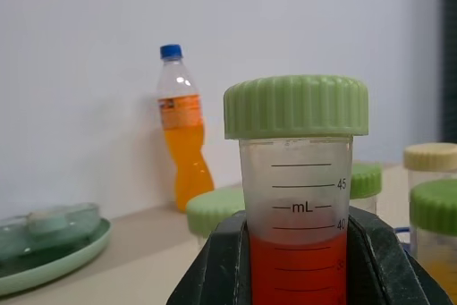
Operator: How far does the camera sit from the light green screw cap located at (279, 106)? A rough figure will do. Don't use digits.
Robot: seven centimetres
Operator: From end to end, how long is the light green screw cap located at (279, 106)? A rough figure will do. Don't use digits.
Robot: three centimetres
